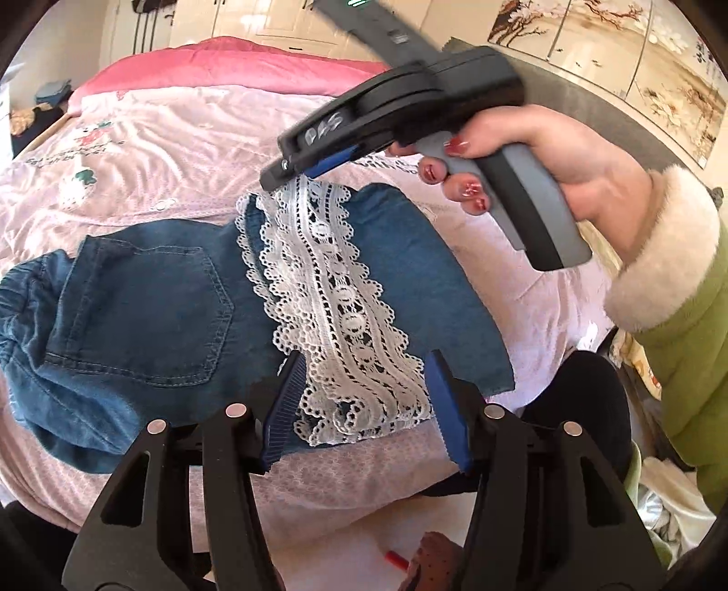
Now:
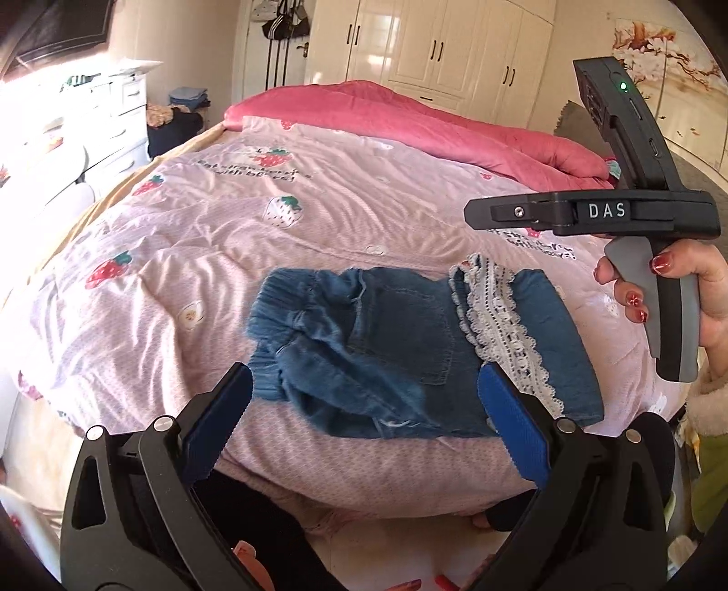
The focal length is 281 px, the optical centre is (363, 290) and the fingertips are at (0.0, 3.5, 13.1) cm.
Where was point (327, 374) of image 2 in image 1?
[38, 395]
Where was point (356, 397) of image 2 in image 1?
[69, 424]
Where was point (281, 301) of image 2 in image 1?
[3, 307]
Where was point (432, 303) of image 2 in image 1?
[198, 257]
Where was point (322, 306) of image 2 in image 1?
[40, 301]
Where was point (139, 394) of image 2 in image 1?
out of view
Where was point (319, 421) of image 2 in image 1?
[64, 455]
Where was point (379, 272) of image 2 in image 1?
[129, 233]
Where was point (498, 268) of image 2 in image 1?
[318, 185]
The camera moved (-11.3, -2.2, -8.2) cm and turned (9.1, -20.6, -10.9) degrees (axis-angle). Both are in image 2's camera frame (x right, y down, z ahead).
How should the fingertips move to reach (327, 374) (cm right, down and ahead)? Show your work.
Same point in image 1: (38, 395)
Lens distortion: too large to triangulate
Depth by eye ≈ 18.1 cm
Right of the camera ≈ -2.4 cm
Down from the camera ≈ 5.6 cm
Offset = (right, down, depth) − fingertips = (-2.4, 5.6, 18.1) − (0.0, 3.5, 13.1) = (-2.4, 2.1, 5.0) cm
Between the fingers? no
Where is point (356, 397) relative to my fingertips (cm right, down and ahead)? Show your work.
Same point in image 1: (69, 424)
Lens distortion: too large to triangulate
Depth by eye ≈ 18.0 cm
Right of the camera ≈ -0.5 cm
Down from the camera ≈ 7.3 cm
Offset = (right, down, depth) − fingertips = (-0.5, 7.3, 18.0) − (0.0, 3.5, 13.1) = (-0.5, 3.8, 4.9) cm
Between the fingers? no
